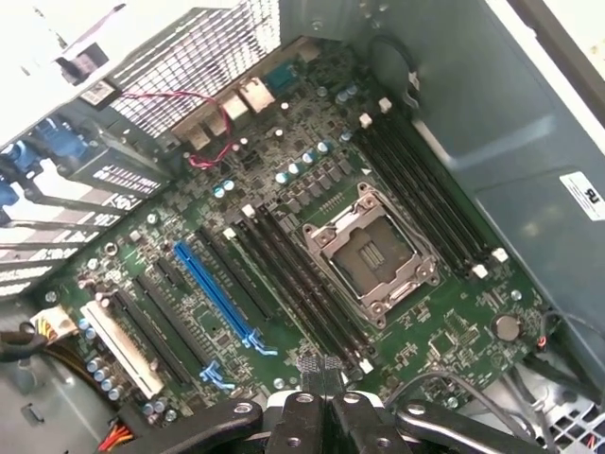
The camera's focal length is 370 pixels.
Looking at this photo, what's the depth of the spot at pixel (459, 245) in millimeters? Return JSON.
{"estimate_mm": 298}
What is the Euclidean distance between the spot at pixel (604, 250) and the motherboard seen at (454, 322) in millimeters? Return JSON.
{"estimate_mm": 121}
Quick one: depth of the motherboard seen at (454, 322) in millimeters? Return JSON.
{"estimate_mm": 300}
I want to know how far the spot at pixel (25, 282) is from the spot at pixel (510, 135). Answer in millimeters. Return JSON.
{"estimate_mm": 343}
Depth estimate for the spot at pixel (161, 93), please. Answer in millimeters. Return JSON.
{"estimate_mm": 194}
